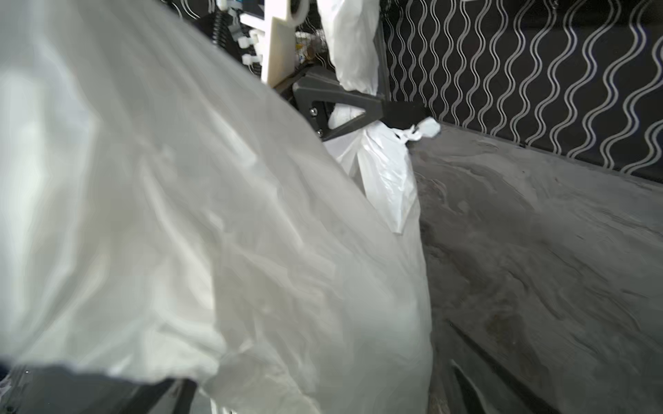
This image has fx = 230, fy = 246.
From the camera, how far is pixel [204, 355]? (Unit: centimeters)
7.9 cm.
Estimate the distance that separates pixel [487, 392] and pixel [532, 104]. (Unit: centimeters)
65.8 cm.
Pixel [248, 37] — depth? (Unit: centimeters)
21.3 cm.
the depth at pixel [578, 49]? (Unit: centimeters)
41.9 cm.
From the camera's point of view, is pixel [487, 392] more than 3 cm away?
Yes.
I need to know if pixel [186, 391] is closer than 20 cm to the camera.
Yes.
